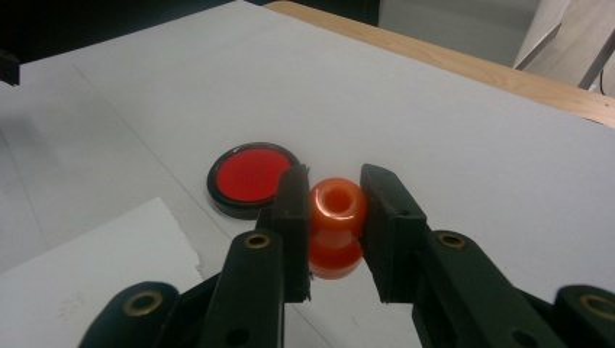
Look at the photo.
### what depth is the small orange spool-shaped stamp at pixel [334, 225] at
A: 6.1 inches
B: 3.5 inches
B

### Give the depth of the point at [560, 51] relative to the camera.
A: 71.7 inches
B: 119.8 inches
A

### From this vantage point, how far off is the point at [80, 103]?
A: 19.1 inches
B: 13.2 inches
C: 27.6 inches
D: 9.1 inches
B

